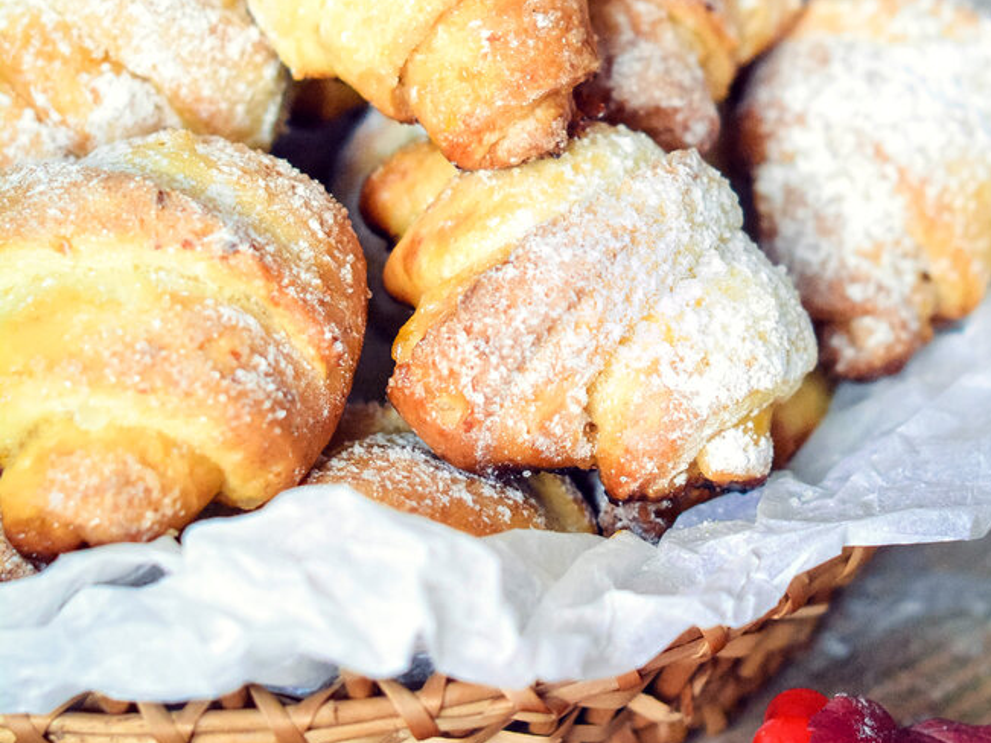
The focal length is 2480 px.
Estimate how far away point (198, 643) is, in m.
0.307
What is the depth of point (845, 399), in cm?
37.9
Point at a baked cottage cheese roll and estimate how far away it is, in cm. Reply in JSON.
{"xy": [586, 314], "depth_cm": 32.5}
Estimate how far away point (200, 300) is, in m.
0.321
